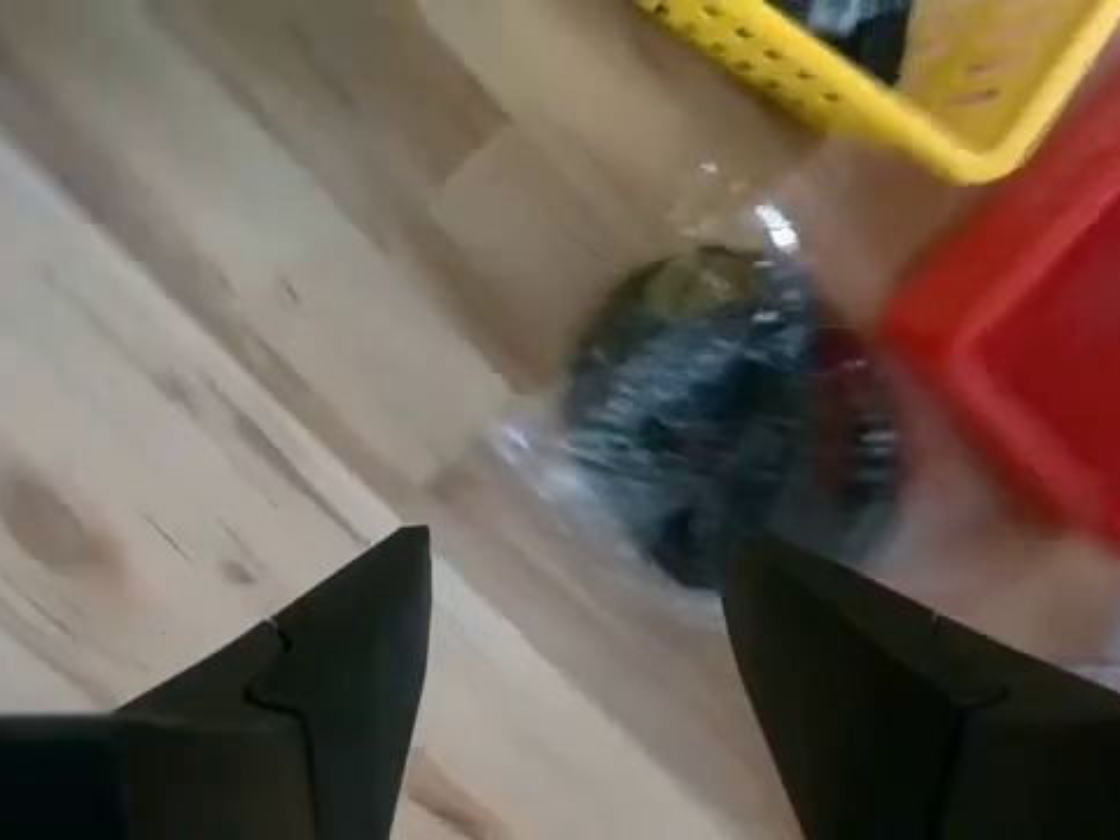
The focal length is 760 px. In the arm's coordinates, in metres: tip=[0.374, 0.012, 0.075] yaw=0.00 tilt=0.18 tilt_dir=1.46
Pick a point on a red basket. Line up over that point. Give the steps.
Red basket: at (1065, 351)
Where the gripper would land: (551, 437)
Offset right in the image ≈ 0.130 m
Offset up in the image ≈ 0.022 m
Image right, in the arm's axes = (cos(yaw), sin(yaw)) = (cos(0.00), sin(0.00)) = (1.000, 0.000)
Image up, in the arm's axes = (-sin(yaw), cos(yaw)) = (0.000, 1.000)
Move = offset right × image right + offset up × image up = 0.130 × (1.000, 0.000) + 0.022 × (0.000, 1.000) = (0.130, 0.022) m
Goal = tip + move = (0.374, 0.012) + (0.130, 0.022) = (0.504, 0.034) m
Length of the move = √(0.130² + 0.022²) = 0.132 m
Lined up before the move (within 0.02 m)? 0.132 ≥ 0.02, so no
